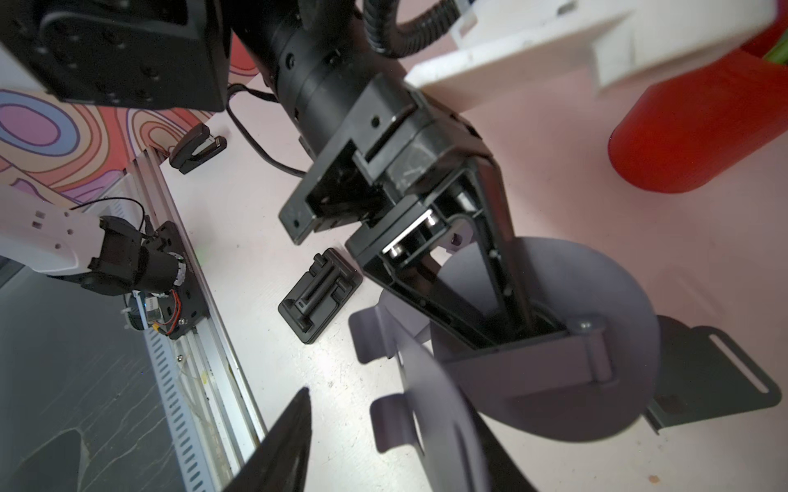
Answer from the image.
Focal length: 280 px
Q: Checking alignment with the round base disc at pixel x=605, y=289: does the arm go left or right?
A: right
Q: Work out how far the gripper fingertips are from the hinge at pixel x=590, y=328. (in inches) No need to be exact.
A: 3 inches
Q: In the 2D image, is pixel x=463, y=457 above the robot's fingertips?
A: no
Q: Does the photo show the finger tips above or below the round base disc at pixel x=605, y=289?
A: below
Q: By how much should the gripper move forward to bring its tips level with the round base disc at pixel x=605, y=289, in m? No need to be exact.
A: 0.02 metres
